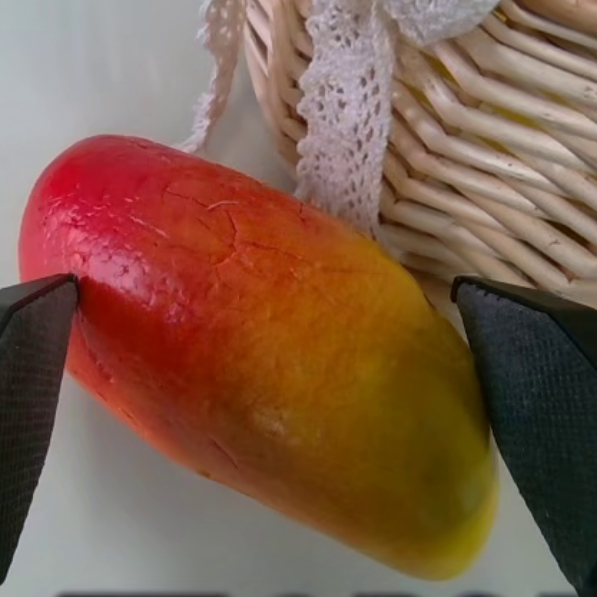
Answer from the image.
- From this photo, how wide is the mango at pixel (254, 411) in centimeters? Format: JSON
- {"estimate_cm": 4.9}
- How long is it, the mango at pixel (254, 411) in centimeters? Format: JSON
- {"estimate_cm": 9.4}
- Need depth of the mango at pixel (254, 411) from the camera. I need it in centimeters. Format: JSON
- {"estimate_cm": 8.3}
